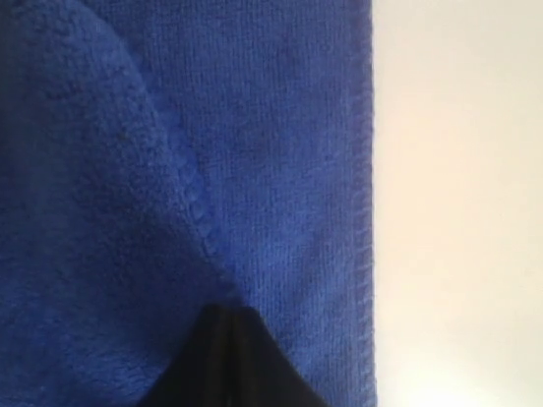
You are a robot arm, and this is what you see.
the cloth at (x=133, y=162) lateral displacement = 2 centimetres to the left
